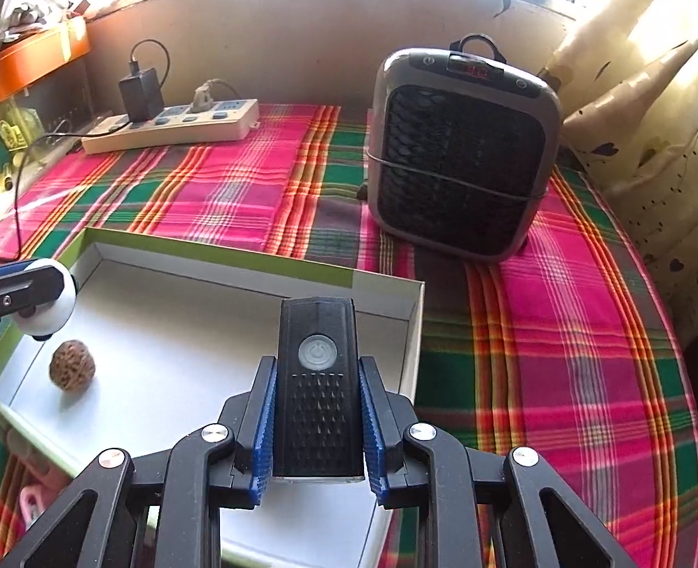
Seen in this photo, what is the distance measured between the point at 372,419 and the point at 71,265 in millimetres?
232

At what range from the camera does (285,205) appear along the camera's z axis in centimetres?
26.8

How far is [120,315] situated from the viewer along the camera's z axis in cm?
18.8

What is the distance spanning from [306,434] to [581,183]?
42.2 centimetres

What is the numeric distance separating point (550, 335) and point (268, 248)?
202 millimetres

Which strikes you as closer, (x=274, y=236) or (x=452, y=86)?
(x=452, y=86)

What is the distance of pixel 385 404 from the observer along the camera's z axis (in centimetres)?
9.0

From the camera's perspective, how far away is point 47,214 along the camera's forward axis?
0.262 meters

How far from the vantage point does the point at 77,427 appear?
0.137m

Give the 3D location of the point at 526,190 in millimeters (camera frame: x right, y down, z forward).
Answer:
(104, -53, 175)

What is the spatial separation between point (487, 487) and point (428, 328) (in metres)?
0.135

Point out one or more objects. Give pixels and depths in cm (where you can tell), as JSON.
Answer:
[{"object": "orange tray", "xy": [25, 57]}, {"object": "walnut", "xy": [73, 367], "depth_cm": 13.9}, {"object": "toy", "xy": [49, 305], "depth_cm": 12.6}, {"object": "box", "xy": [259, 292], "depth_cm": 20.5}, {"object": "grey heater", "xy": [462, 151], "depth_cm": 17.6}, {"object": "power button", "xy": [318, 353], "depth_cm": 10.9}]

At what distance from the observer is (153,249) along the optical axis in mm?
196

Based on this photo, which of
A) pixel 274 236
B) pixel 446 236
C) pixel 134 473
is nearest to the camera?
pixel 134 473

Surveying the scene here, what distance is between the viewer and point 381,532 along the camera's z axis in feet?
0.331

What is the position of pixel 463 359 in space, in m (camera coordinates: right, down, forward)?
(0.066, 0.043, 0.187)

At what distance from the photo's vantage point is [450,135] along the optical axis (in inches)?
6.81

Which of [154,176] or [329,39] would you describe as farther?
[329,39]
